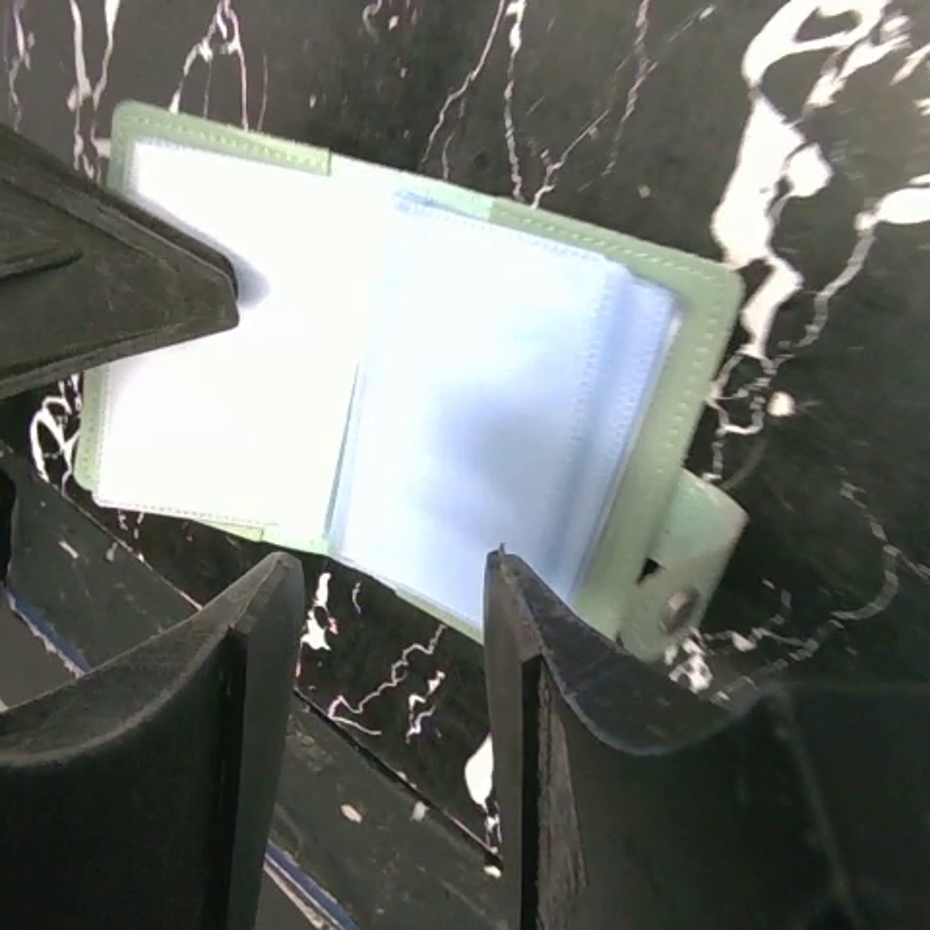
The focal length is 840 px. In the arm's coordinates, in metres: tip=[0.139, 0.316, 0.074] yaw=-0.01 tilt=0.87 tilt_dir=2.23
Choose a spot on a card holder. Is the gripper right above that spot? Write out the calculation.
Card holder: at (673, 524)
Going straight down, the gripper lands at: (525, 511)
Error right in the picture: about 0.031 m
Error up in the picture: about 0.000 m
Picture right, in the arm's axes = (cos(yaw), sin(yaw)) = (cos(-0.01), sin(-0.01)) = (1.000, -0.010)
Picture up, in the arm's axes = (-sin(yaw), cos(yaw)) = (0.010, 1.000)
Move = error right * picture right + error up * picture up = 0.031 * (1.000, -0.010) + 0.000 * (0.010, 1.000) = (0.031, 0.000) m
Goal = tip + move = (0.139, 0.316) + (0.031, 0.000) = (0.170, 0.316) m
Length of the move = sqrt(0.031^2 + 0.000^2) = 0.031 m
Lined up (within 0.02 m)? 0.031 >= 0.02, so no
